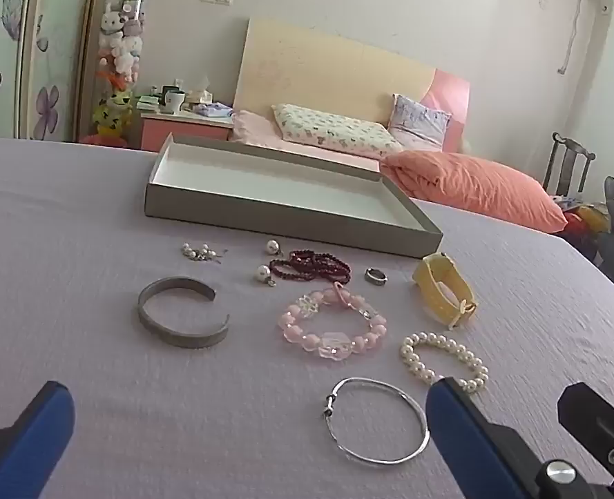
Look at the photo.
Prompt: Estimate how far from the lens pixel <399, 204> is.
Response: The camera is 0.584 m from pixel <399, 204>.

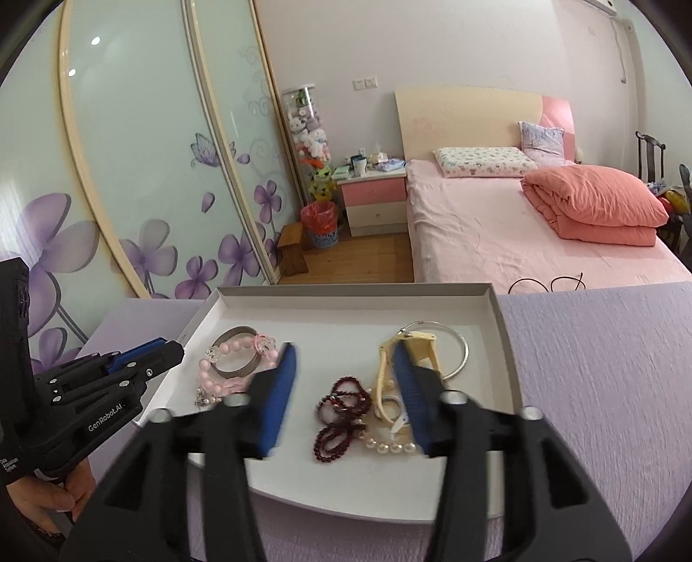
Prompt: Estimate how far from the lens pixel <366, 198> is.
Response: The camera is 1.773 m from pixel <366, 198>.

